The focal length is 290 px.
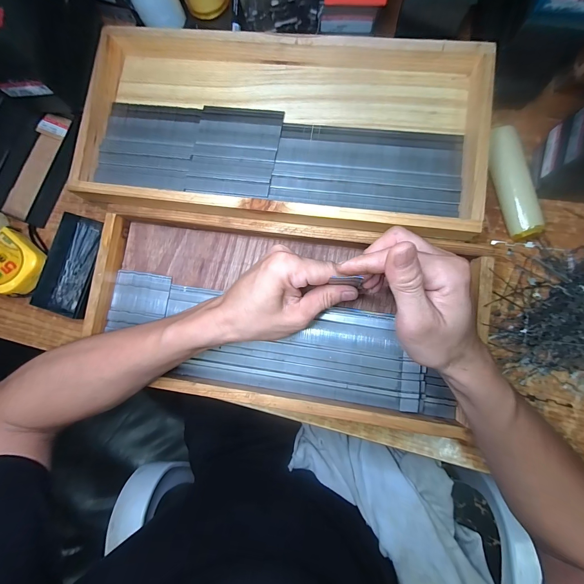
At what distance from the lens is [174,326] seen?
264mm

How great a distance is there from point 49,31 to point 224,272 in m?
0.319

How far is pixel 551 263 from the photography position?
0.321 m

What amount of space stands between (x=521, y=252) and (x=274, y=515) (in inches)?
16.73

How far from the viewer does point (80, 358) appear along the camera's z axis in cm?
26.7

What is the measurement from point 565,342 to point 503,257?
0.108 m

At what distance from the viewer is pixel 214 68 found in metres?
0.346

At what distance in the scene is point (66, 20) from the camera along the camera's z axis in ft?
1.101

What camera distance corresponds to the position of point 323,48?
0.314 meters

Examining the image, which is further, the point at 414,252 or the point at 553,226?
the point at 553,226

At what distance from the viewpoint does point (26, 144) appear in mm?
379

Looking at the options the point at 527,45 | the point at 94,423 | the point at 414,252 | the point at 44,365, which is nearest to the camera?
the point at 414,252

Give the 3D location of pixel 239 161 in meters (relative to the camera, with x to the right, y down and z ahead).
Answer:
(-0.060, -0.148, 0.327)

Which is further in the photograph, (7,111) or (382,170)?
(7,111)

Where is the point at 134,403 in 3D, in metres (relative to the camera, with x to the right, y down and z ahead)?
(-0.391, 0.276, 0.720)

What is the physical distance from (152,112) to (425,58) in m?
0.311

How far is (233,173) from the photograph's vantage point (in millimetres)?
327

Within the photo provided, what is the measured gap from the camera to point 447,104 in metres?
0.317

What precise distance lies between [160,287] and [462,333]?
0.319 metres

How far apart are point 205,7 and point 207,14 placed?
10 millimetres

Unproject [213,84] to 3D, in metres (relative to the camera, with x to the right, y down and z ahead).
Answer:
(-0.093, -0.247, 0.345)

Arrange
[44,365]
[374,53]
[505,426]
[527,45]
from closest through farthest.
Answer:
[505,426] < [44,365] < [374,53] < [527,45]

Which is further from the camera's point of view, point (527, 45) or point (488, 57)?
point (527, 45)
